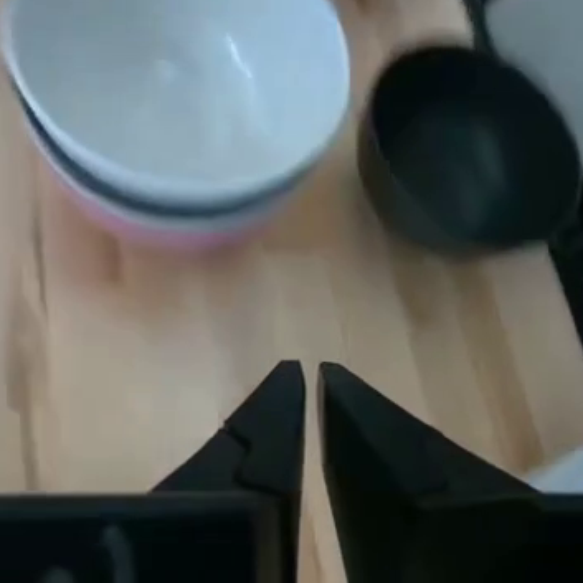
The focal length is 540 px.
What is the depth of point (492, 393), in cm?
36.0
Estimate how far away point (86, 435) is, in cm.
28.6
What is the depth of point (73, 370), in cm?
29.4
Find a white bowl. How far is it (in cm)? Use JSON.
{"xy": [182, 81], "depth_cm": 29.3}
